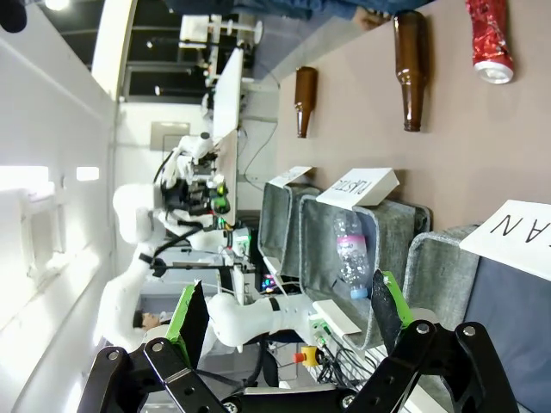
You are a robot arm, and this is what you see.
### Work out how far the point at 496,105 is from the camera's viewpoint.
1.0 ft or so.

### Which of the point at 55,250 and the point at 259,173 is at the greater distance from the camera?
The point at 55,250, it's more distant.

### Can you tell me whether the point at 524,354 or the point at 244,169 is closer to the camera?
That's the point at 524,354.

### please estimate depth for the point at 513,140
0.9 ft or so.

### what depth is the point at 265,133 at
Looks like 7.4 ft.

